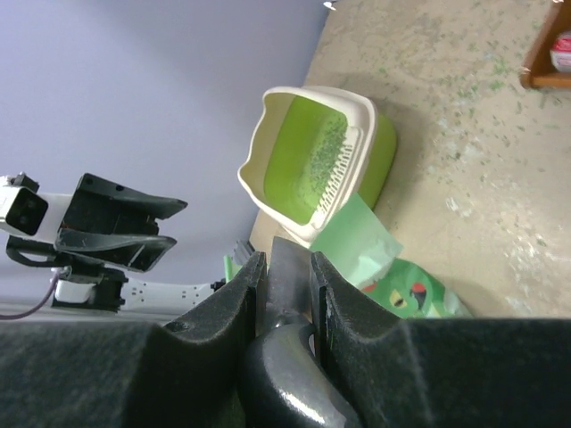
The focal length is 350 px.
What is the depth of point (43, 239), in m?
0.379
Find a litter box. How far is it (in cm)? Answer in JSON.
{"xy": [322, 146], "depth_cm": 81.0}
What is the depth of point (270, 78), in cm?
99.1
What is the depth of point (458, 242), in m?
0.469
